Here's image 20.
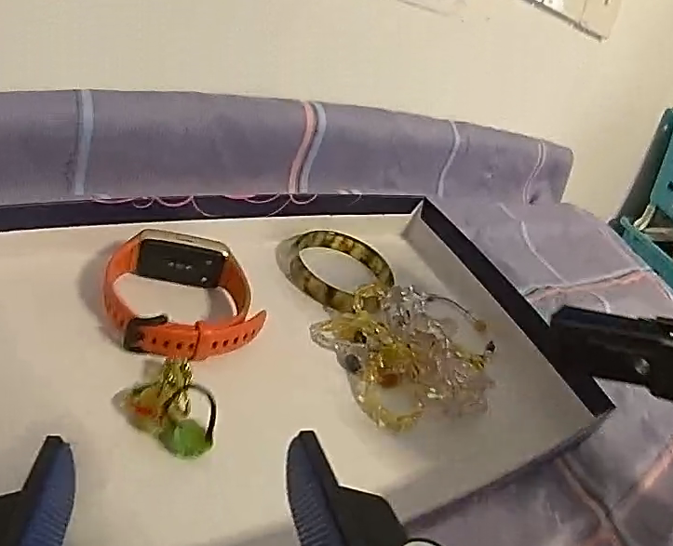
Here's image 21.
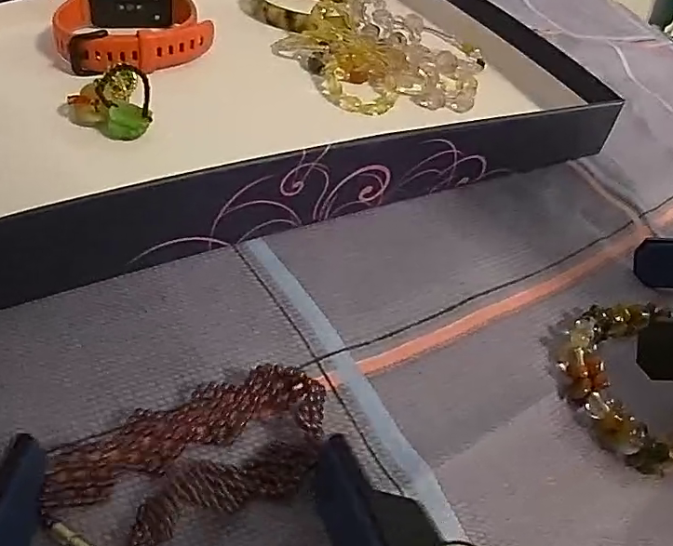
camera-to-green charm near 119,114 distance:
18.2 centimeters
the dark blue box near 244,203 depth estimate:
15.5 centimeters
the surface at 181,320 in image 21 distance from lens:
14.4 centimeters
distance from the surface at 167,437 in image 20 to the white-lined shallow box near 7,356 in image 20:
7.2 centimeters
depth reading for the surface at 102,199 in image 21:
12.6 centimeters
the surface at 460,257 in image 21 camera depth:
18.5 centimeters
